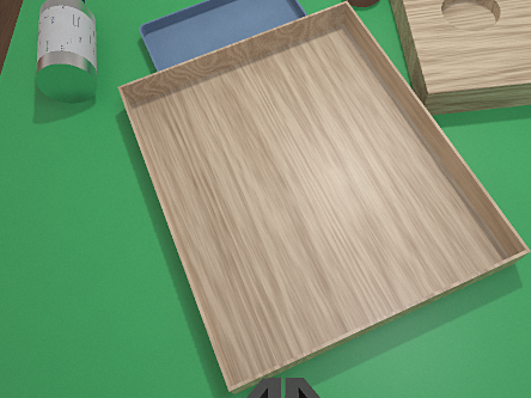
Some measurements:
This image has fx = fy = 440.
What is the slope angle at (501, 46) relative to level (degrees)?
0 deg
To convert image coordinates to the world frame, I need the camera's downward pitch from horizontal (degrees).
62 deg
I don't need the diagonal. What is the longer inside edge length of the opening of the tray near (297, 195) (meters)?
0.272 metres
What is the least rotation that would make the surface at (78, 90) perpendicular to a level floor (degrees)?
0 deg
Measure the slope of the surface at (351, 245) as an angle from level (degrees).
0 deg
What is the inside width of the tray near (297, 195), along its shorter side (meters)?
0.221 metres
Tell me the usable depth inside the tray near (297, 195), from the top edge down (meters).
0.023 metres
